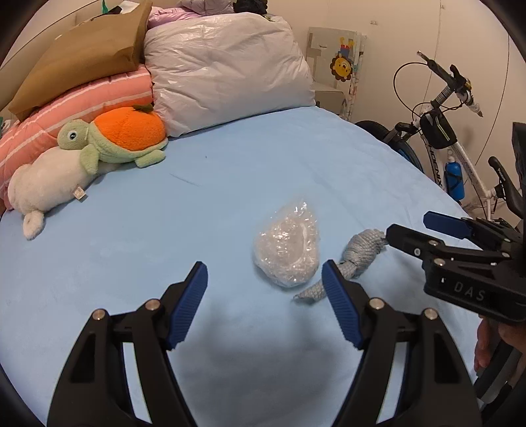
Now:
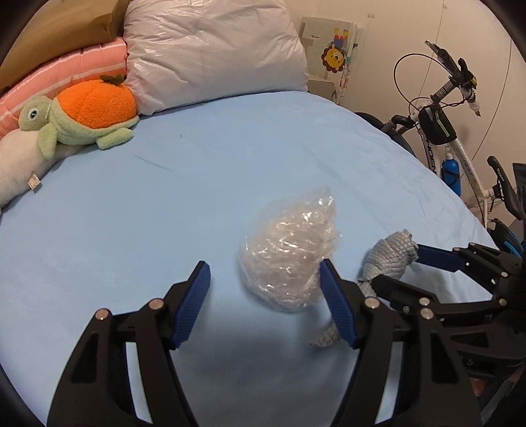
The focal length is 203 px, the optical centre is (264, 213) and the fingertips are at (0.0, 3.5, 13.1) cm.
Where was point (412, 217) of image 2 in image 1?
[395, 219]
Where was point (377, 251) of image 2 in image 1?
[353, 241]
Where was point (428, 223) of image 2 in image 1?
[410, 224]
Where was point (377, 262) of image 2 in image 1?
[354, 248]
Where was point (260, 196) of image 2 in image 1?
[267, 205]
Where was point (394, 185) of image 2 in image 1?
[381, 192]
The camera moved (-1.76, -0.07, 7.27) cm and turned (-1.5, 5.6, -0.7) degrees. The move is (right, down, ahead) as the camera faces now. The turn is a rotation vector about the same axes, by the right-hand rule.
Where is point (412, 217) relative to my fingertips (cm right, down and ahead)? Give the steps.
Match in image 1: (395, 219)
Lens distortion: too large to triangulate
Estimated depth ~ 21.0 cm
Right of the camera ~ 19.1 cm
Down from the camera ~ 0.6 cm
Offset = (right, down, depth) - fingertips = (19.1, 0.6, 21.0) - (0.0, 3.5, 13.1) = (19.1, -2.9, 7.9) cm
Between the fingers? no
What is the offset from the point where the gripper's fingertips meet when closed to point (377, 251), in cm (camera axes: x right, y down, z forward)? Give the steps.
Match in image 1: (353, 241)
Lens distortion: too large to triangulate
Estimated depth ~ 14.5 cm
Right of the camera ~ 9.2 cm
Down from the camera ~ 3.1 cm
Offset = (right, down, depth) - fingertips = (9.2, 3.1, 14.5) - (0.0, 3.5, 13.1) = (9.2, -0.4, 1.4) cm
Between the fingers? no
